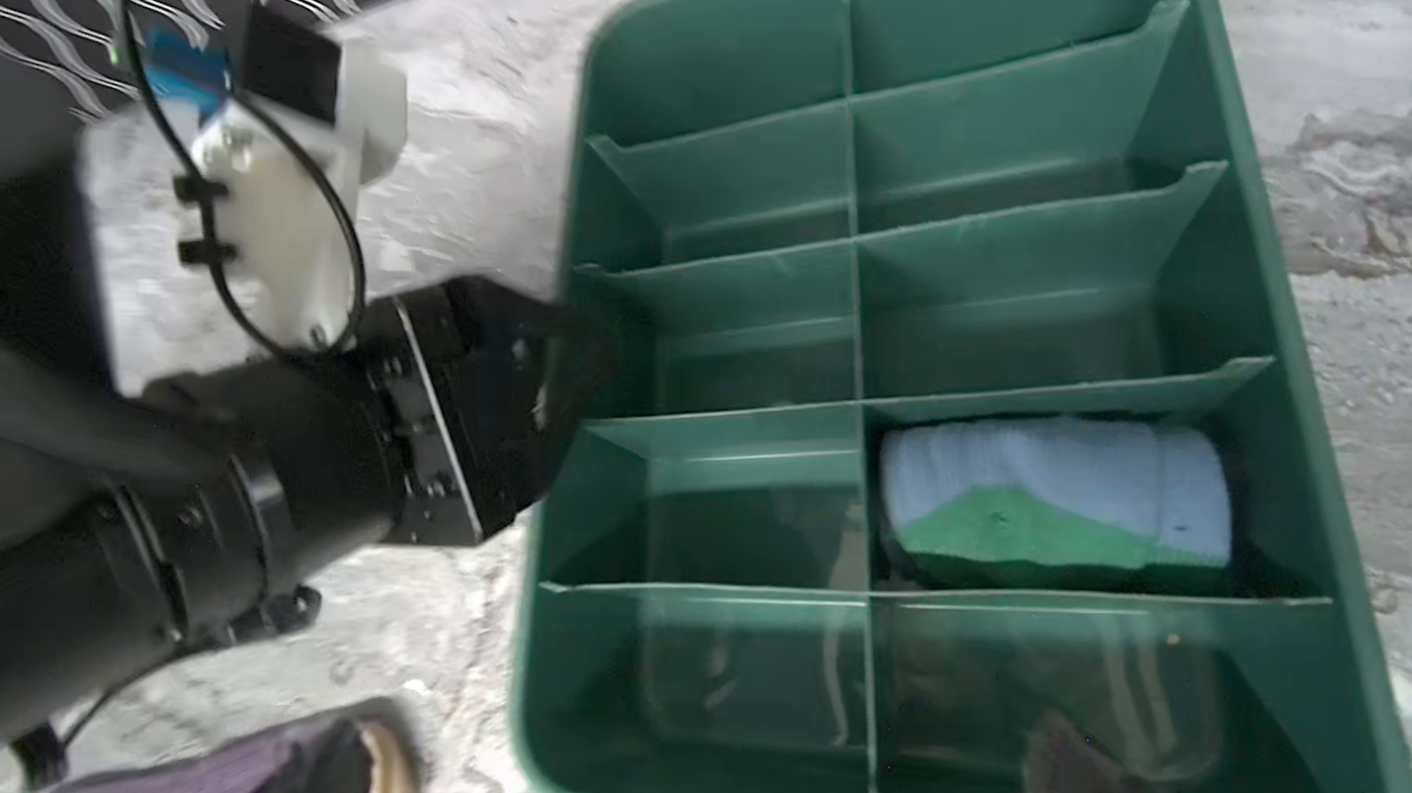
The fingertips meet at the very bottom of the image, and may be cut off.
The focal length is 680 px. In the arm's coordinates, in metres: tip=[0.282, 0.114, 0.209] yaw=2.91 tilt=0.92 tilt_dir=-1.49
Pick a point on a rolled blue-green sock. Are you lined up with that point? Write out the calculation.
Rolled blue-green sock: at (1058, 502)
Where the gripper would land if lowered vertically: (869, 714)
Offset right in the image ~ 0.066 m
Offset up in the image ~ 0.056 m
Image right, in the arm's axes = (cos(yaw), sin(yaw)) = (cos(2.91), sin(2.91)) = (-0.973, 0.230)
Image up, in the arm's axes = (-sin(yaw), cos(yaw)) = (-0.230, -0.973)
Move = offset right * image right + offset up * image up = 0.066 * (-0.973, 0.230) + 0.056 * (-0.230, -0.973) = (-0.077, -0.039) m
Target = tip + move = (0.282, 0.114) + (-0.077, -0.039) = (0.205, 0.075) m
Length of the move = sqrt((-0.077)**2 + (-0.039)**2) = 0.086 m
Lined up (within 0.02 m)? 0.086 >= 0.02, so no
